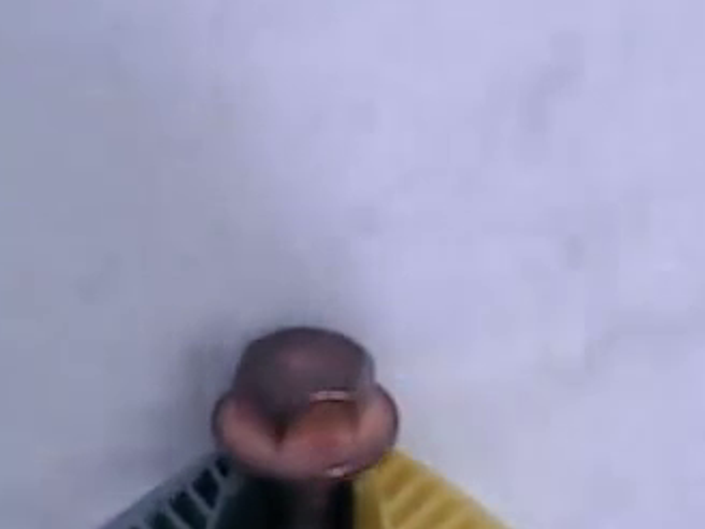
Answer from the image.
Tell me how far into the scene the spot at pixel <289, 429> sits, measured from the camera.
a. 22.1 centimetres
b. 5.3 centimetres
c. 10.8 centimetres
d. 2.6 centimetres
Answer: c
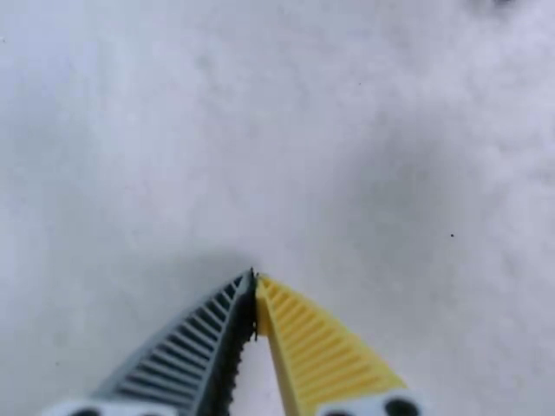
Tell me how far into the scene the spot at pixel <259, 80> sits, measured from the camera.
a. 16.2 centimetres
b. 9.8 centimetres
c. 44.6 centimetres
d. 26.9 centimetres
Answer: a
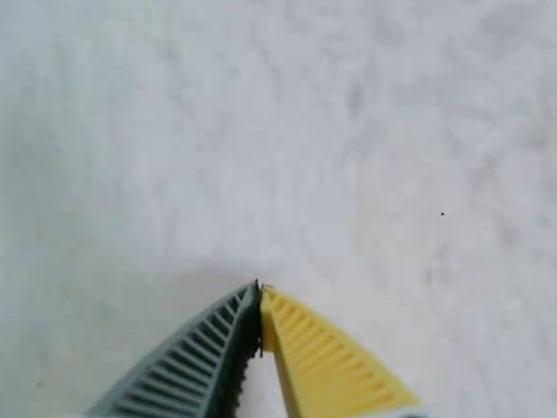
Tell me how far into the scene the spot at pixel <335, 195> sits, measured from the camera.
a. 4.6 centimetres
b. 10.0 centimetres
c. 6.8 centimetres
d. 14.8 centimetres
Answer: d
